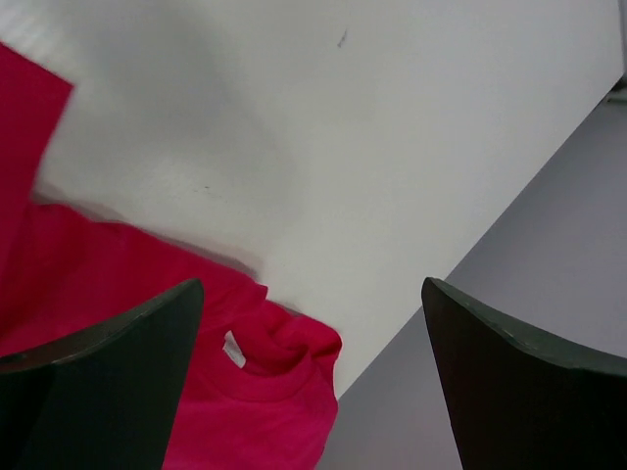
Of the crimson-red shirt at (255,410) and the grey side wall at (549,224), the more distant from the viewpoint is the grey side wall.
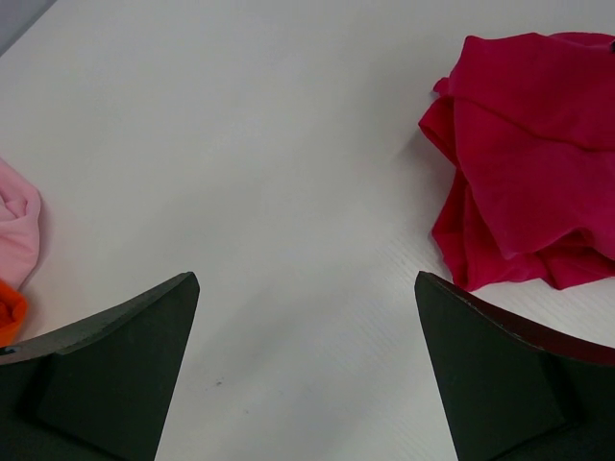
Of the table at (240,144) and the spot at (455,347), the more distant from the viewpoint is the table at (240,144).
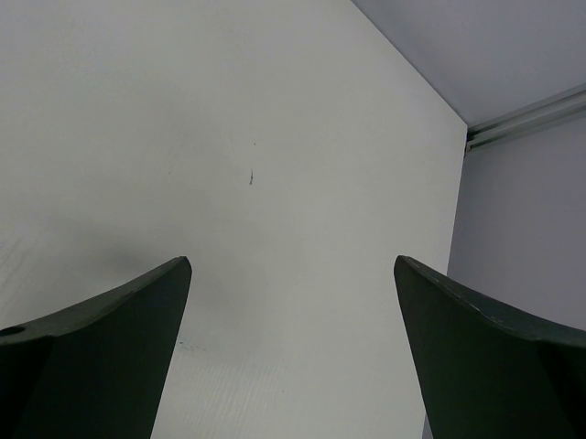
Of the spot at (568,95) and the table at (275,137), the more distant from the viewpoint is the spot at (568,95).
